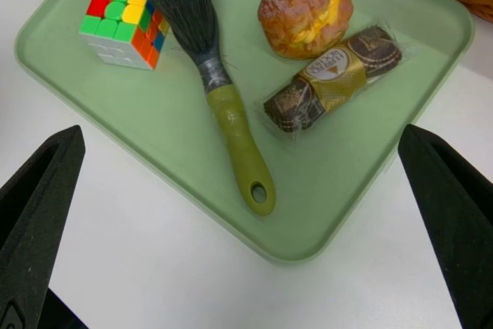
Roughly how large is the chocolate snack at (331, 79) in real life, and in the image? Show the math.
True size ~ 11.5 cm
Opposite edges: (273, 121), (391, 37)
Size in the image = sqrt((391 - 273)**2 + (121 - 37)**2) = 145 px
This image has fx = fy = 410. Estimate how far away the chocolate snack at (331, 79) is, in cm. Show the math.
Depth = focal length * true size / size in the image = 410 * 11.5 / 145 = 32.5 cm
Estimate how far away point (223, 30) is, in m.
0.40
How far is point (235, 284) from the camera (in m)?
0.34
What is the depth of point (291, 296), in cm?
32.3
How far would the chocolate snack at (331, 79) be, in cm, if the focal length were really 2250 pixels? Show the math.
Depth = focal length * true size / size in the image = 2250 * 11.5 / 145 = 178.4 cm
